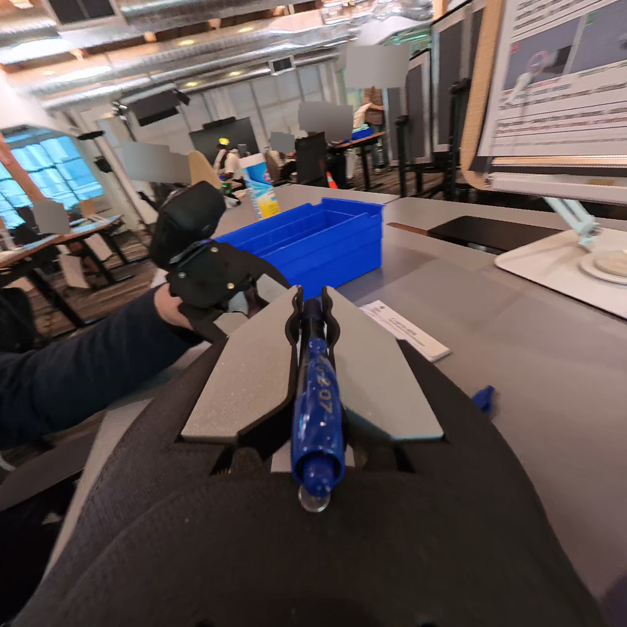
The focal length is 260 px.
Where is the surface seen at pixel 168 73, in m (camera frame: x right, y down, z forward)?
(-2.723, -4.503, 4.946)

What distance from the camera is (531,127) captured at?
263 millimetres

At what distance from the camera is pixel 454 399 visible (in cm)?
7.3

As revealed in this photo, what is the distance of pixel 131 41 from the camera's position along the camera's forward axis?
4.184 metres

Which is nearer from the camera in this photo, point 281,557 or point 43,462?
point 281,557

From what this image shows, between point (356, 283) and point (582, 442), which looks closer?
point (582, 442)

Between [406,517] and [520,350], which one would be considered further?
[520,350]

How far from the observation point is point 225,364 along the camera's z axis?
0.084 metres

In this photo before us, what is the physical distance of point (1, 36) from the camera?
9.079 ft

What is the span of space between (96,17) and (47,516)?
15.339 ft

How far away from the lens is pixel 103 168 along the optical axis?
4.569 metres

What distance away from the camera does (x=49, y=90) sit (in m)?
4.153

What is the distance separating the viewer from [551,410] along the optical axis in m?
0.200

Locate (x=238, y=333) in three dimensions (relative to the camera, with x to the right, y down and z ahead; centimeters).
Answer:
(-2.8, 0.7, 9.8)

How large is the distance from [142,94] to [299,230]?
1.394m

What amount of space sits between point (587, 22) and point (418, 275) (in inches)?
10.56

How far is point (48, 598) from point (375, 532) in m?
0.052

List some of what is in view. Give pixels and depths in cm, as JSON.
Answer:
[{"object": "dark sleeve", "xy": [85, 366], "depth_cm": 31.8}, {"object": "blue bin", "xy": [322, 237], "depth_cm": 38.3}, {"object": "wipes canister", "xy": [259, 190], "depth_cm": 89.2}]
